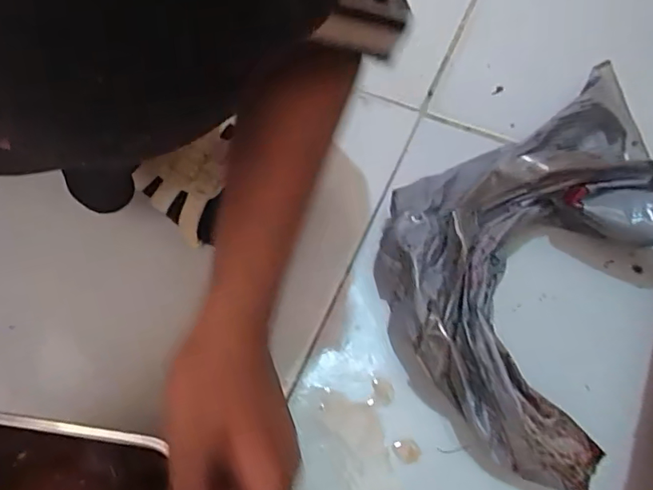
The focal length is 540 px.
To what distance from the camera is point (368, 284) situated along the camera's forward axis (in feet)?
1.406

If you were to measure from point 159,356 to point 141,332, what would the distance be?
0.083 feet

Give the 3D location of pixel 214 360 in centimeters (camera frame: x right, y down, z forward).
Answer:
(-5.4, 5.6, 25.5)

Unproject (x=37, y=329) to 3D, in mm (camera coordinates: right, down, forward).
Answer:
(-236, 69, 420)

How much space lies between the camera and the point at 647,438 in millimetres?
370

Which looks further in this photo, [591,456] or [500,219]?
[500,219]

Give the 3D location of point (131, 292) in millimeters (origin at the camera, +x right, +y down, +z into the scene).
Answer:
(-163, 40, 438)

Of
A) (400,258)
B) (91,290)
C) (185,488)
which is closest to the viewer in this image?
(185,488)

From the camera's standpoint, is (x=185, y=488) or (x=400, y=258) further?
(x=400, y=258)

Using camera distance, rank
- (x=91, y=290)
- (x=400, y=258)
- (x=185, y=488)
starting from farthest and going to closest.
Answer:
(x=91, y=290) → (x=400, y=258) → (x=185, y=488)

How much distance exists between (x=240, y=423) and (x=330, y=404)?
142 mm

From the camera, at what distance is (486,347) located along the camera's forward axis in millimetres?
351

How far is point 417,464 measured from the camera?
0.372 m

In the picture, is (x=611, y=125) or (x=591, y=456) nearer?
(x=591, y=456)

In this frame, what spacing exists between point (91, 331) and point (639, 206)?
423 mm

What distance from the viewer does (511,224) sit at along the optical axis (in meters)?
0.419

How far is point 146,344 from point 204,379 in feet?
0.666

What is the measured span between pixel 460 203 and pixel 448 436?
0.552ft

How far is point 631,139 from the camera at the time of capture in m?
0.476

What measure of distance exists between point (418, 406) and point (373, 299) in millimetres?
85

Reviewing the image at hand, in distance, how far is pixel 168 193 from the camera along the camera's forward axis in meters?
0.419

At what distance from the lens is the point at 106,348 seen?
0.429 metres

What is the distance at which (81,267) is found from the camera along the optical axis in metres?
0.437
